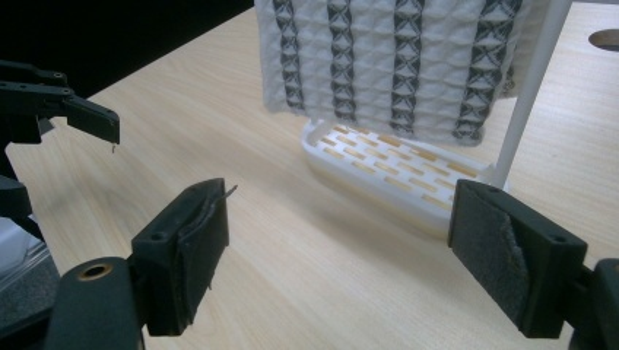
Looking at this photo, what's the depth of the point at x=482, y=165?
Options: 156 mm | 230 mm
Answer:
230 mm
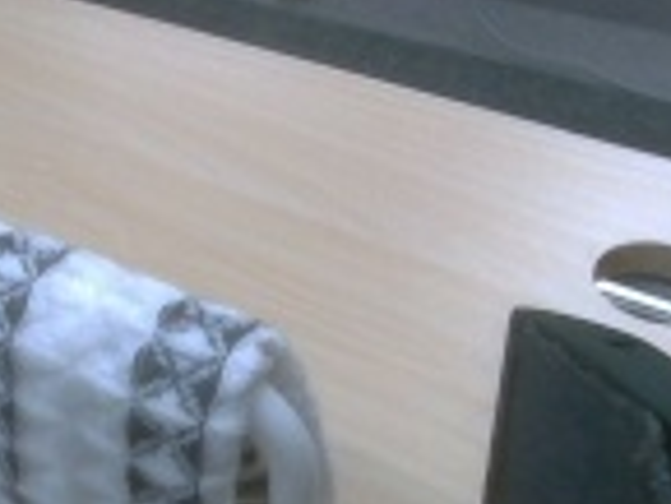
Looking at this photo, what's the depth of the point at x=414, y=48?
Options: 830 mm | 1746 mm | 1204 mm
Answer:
1746 mm
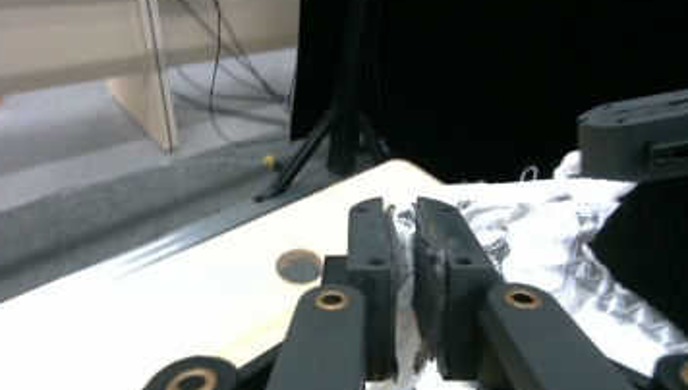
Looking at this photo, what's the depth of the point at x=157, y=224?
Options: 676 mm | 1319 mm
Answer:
1319 mm
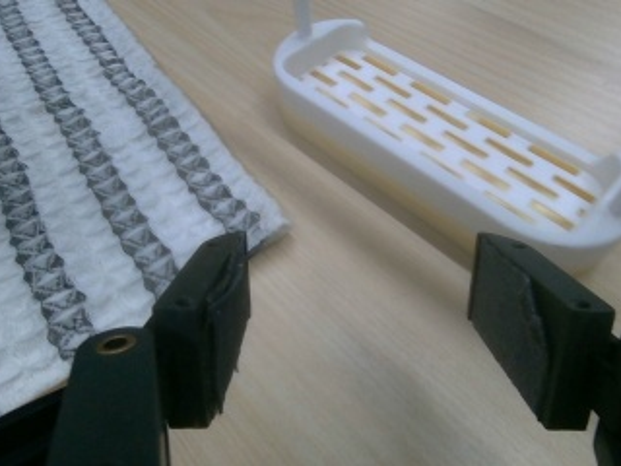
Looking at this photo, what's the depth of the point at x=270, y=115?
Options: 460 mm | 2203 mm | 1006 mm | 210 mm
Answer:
210 mm
